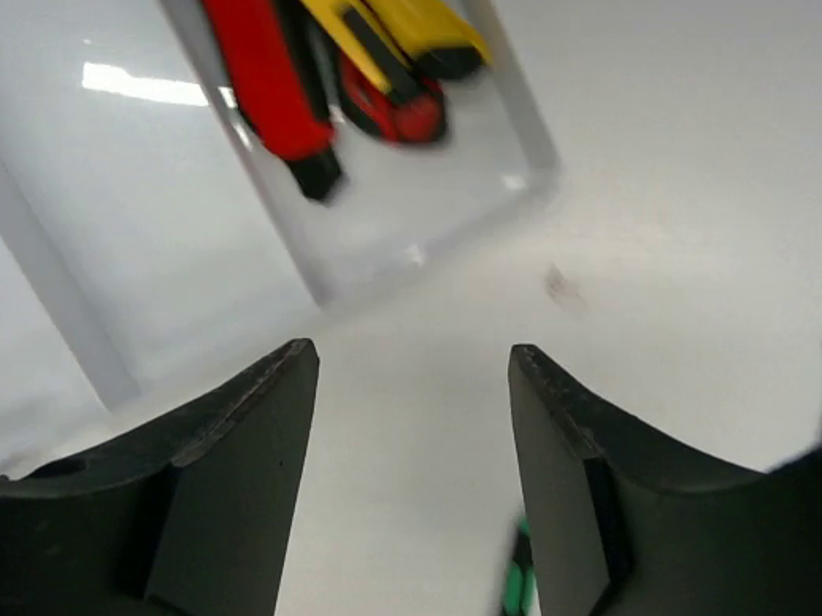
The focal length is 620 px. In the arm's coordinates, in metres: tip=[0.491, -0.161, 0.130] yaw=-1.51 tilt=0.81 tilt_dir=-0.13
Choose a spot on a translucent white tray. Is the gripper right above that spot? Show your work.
Translucent white tray: pixel (173, 219)
Going straight down, the gripper lands at: (373, 302)
Offset right in the image ≈ -0.074 m
Offset up in the image ≈ 0.033 m
Image right, in the arm's axes = (cos(yaw), sin(yaw)) = (cos(-1.51), sin(-1.51)) = (0.061, -0.998)
Image up, in the arm's axes = (-sin(yaw), cos(yaw)) = (0.998, 0.061)
Move = offset right × image right + offset up × image up = -0.074 × (0.061, -0.998) + 0.033 × (0.998, 0.061) = (0.028, 0.076) m
Goal = tip + move = (0.491, -0.161) + (0.028, 0.076) = (0.519, -0.085) m
Distance to move = √(0.028² + 0.076²) = 0.081 m
Lined up (within 0.02 m)? 0.081 ≥ 0.02, so no
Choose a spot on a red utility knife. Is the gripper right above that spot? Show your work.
Red utility knife: pixel (251, 45)
Going straight down, the gripper lands at: (373, 302)
Offset right in the image ≈ -0.043 m
Offset up in the image ≈ 0.091 m
Image right, in the arm's axes = (cos(yaw), sin(yaw)) = (cos(-1.51), sin(-1.51)) = (0.061, -0.998)
Image up, in the arm's axes = (-sin(yaw), cos(yaw)) = (0.998, 0.061)
Move = offset right × image right + offset up × image up = -0.043 × (0.061, -0.998) + 0.091 × (0.998, 0.061) = (0.088, 0.048) m
Goal = tip + move = (0.491, -0.161) + (0.088, 0.048) = (0.579, -0.113) m
Distance to move = √(0.088² + 0.048²) = 0.100 m
Lined up (within 0.02 m)? 0.100 ≥ 0.02, so no
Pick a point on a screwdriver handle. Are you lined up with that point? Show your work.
Screwdriver handle: pixel (514, 594)
Going straight down, the gripper lands at: (373, 302)
Offset right in the image ≈ 0.061 m
Offset up in the image ≈ -0.131 m
Image right, in the arm's axes = (cos(yaw), sin(yaw)) = (cos(-1.51), sin(-1.51)) = (0.061, -0.998)
Image up, in the arm's axes = (-sin(yaw), cos(yaw)) = (0.998, 0.061)
Move = offset right × image right + offset up × image up = 0.061 × (0.061, -0.998) + (-0.131) × (0.998, 0.061) = (-0.127, -0.069) m
Goal = tip + move = (0.491, -0.161) + (-0.127, -0.069) = (0.364, -0.230) m
Distance to move = √((-0.127)² + (-0.069)²) = 0.145 m
Lined up (within 0.02 m)? 0.145 ≥ 0.02, so no
